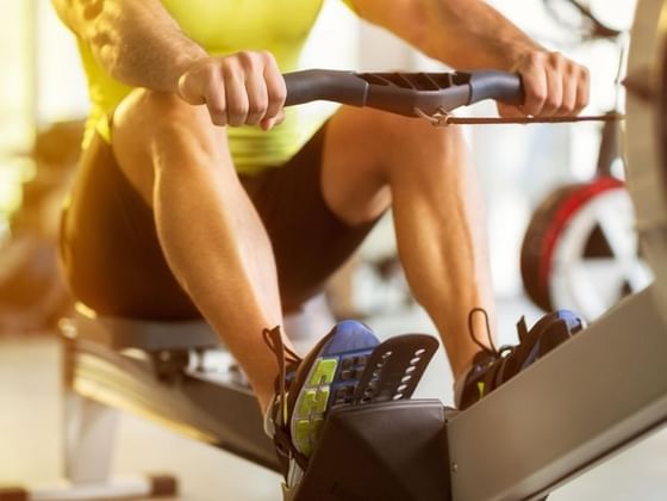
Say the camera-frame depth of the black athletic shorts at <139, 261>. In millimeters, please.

The black athletic shorts at <139, 261> sits about 2950 millimeters away.

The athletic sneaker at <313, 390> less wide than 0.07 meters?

No.

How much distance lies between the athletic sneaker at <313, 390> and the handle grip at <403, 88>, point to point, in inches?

My estimate is 15.2 inches.

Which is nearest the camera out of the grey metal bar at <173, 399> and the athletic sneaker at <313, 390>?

The athletic sneaker is closest.

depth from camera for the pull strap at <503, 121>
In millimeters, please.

Depth: 2372 millimeters.

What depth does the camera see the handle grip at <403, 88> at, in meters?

It's roughly 2.422 meters from the lens.

